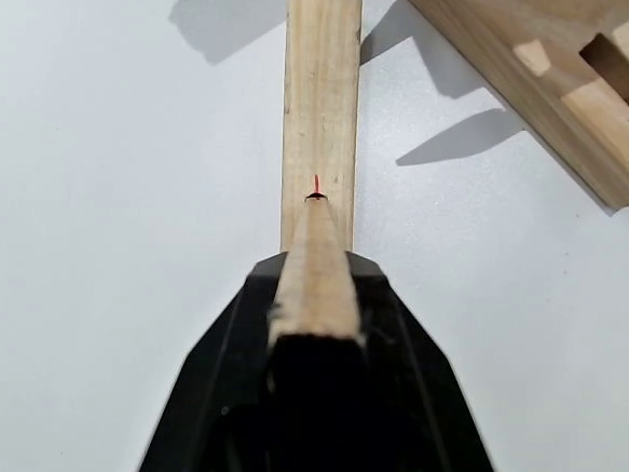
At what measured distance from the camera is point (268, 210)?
177 millimetres

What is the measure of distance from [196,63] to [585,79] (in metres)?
0.18

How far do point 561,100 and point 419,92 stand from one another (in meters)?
0.06

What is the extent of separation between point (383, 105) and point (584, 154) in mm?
93

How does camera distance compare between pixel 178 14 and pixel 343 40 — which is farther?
pixel 178 14

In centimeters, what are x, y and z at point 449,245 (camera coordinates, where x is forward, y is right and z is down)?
(16.6, 6.9, 0.5)

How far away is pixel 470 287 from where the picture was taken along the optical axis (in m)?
0.17

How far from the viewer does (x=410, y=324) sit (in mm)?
68

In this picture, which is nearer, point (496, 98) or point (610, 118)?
point (610, 118)

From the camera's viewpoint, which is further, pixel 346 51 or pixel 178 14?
pixel 178 14

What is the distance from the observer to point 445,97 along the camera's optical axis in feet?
0.54

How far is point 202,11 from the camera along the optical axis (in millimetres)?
183

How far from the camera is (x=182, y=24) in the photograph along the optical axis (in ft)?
0.61

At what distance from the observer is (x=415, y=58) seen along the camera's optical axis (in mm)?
166

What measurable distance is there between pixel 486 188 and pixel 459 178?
0.01 meters

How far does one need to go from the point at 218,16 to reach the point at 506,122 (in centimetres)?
15.9

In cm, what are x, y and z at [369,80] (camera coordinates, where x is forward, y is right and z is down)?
(16.7, 2.8, -7.7)

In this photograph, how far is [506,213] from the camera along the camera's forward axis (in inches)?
6.44

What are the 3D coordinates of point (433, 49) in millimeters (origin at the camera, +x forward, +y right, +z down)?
(165, 58, -91)

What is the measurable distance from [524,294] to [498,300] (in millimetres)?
13

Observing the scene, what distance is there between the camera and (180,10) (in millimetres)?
185
